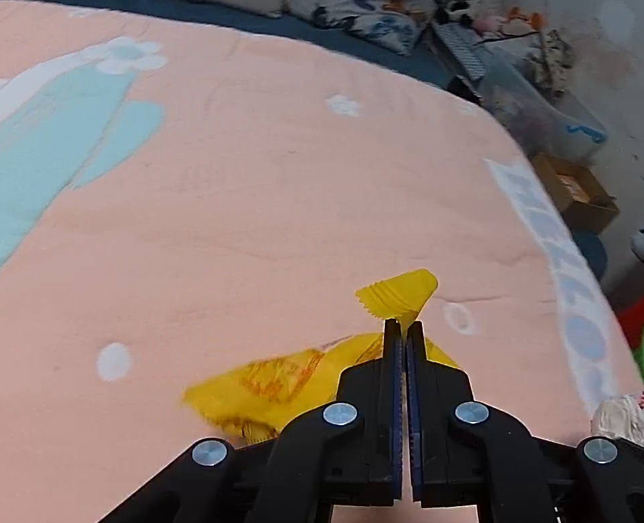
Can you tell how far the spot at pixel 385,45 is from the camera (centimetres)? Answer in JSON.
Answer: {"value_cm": 149.5}
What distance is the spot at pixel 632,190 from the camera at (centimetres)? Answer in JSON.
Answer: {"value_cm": 97.4}
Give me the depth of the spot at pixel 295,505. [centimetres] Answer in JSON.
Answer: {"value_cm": 5.9}
